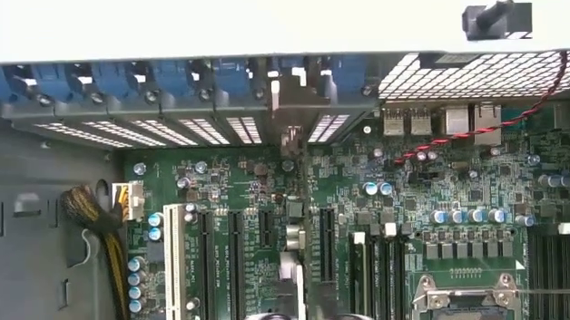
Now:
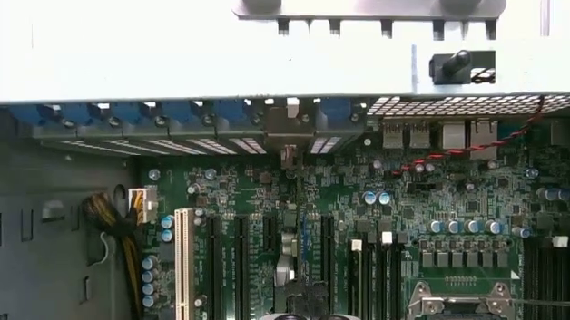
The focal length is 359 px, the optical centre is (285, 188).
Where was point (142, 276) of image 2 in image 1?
[127, 279]
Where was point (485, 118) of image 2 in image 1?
[488, 102]
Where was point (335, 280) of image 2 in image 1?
[336, 277]
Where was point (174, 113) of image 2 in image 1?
[168, 85]
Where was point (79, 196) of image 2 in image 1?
[57, 189]
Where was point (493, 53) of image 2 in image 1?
[529, 5]
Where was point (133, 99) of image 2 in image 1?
[121, 59]
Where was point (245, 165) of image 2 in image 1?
[238, 157]
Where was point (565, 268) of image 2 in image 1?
out of view
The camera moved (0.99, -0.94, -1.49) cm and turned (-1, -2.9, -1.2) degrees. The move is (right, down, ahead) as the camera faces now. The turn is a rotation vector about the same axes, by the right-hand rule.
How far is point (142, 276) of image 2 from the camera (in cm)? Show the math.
Same point in image 1: (127, 279)
Lens distortion: small
Without the rotation = (127, 279) rotated by (1, 2.9, 1.2) degrees = (147, 268)
Parallax in y = 268 - 276 = -8 px, too small to triangulate
Estimated depth ≈ 25.7 cm
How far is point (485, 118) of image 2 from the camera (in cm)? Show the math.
Same point in image 1: (488, 102)
Lens distortion: small
Without the rotation = (488, 102) rotated by (1, 2.9, 1.2) degrees = (516, 97)
Parallax in x = 516 - 485 = 31 px
Pixels from centre = 516 - 285 = 231 px
Depth = (focal length * move right - pixels from centre * move ahead) / parallax = (359 * 0.99 - 231 * (-1.49)) / 31 = (355.41 - (-344.19)) / 31 = 699.6 / 31 = 22.6 cm
